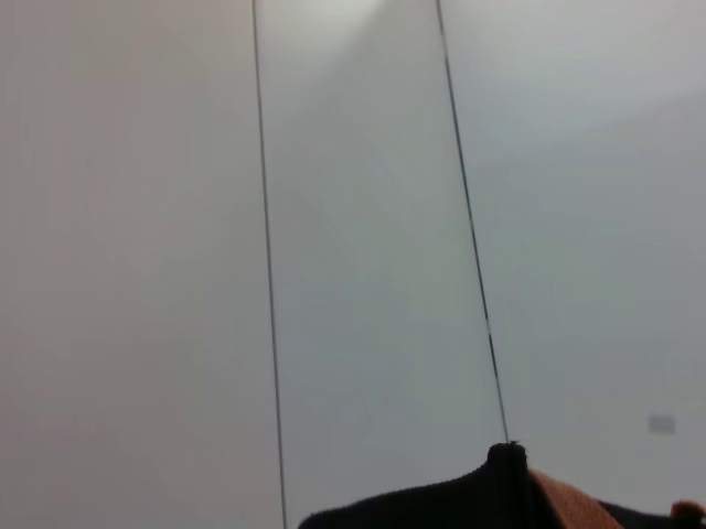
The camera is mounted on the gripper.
Input: Estimate the camera's range to point <410, 75>. Reply in plain English.
Output: The range from the camera to point <410, 75> is 44.5 inches.
Input: Tell me which of point <457, 369> and point <130, 277> sits nearer to the lens. Reply in plain English.
Output: Of point <130, 277> and point <457, 369>, the one nearer the lens is point <130, 277>.
Input: Looking at this photo, would you say point <201, 208> is nearer to the camera than point <602, 319>?
Output: Yes
Input: Can you tell if point <76, 56> is more than 20 inches away from the camera?
Output: Yes
Input: Is it more than 20 inches from the camera to point <139, 144>?
Output: Yes
Input: How long would a straight line from point <201, 208> to point <76, 56> be? Reply in plain English.
Output: The actual distance between point <201, 208> and point <76, 56> is close to 7.2 inches.
Input: In the actual world, point <130, 277> is how far from point <410, 75>? Reply in plain English.
Output: The vector from point <130, 277> to point <410, 75> has a length of 27.0 inches.
